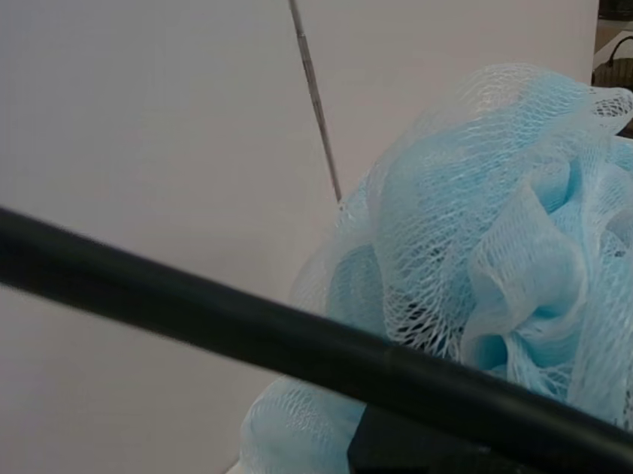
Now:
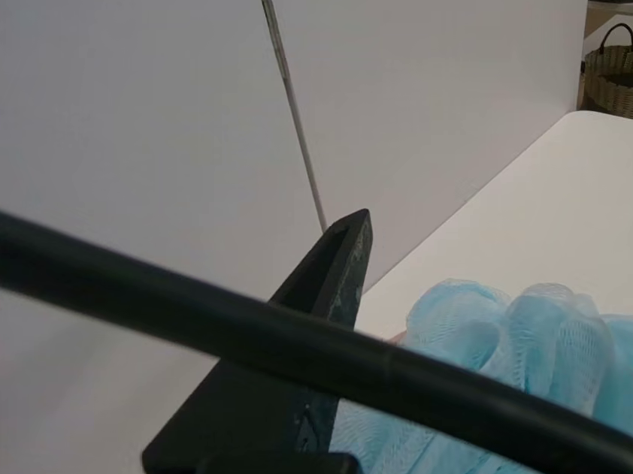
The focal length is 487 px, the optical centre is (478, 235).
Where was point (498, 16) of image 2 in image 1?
[512, 55]
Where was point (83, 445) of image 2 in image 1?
[155, 463]
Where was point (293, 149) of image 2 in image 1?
[331, 193]
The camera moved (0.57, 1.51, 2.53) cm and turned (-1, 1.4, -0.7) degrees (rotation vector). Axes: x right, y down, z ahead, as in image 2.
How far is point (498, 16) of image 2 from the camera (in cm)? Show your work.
Same point in image 1: (512, 55)
Lens distortion: small
Without the rotation = (512, 55) rotated by (1, -1.4, 0.7) degrees = (503, 46)
Disparity in y = 46 − 16 = 30 px
Pixels from centre = 46 − 235 = -189 px
Depth = (focal length × move down − pixels from centre × move ahead) / disparity = (487 × 1.51 − (-189) × 2.53) / 30 = (735.37 − (-478.17)) / 30 = 1213.54 / 30 = 40.5 cm
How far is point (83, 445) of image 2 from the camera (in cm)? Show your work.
Same point in image 1: (155, 463)
Lens distortion: small
Without the rotation = (155, 463) rotated by (1, -1.4, 0.7) degrees = (138, 452)
Disparity in x = 138 − 83 = 55 px
Pixels from centre = 138 − 478 = -340 px
Depth = (focal length × move right − pixels from centre × move ahead) / disparity = (487 × 0.57 − (-340) × 2.53) / 55 = (277.59 − (-860.2)) / 55 = 1137.79 / 55 = 20.7 cm
